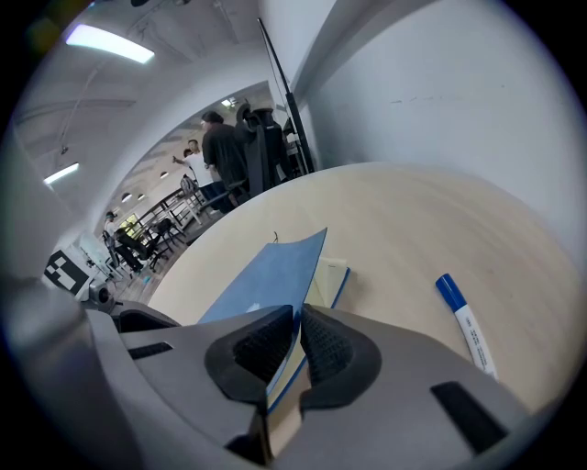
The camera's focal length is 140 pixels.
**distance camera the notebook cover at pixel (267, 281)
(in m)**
Its depth is about 0.181 m.

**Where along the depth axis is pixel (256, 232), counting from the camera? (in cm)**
31.5 cm.

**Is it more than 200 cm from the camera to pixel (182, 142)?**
yes

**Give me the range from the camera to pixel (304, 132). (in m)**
Pixel (304, 132) sits about 0.710 m away.

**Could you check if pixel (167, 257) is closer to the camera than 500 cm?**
yes

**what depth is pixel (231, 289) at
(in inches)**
7.8 in or so.

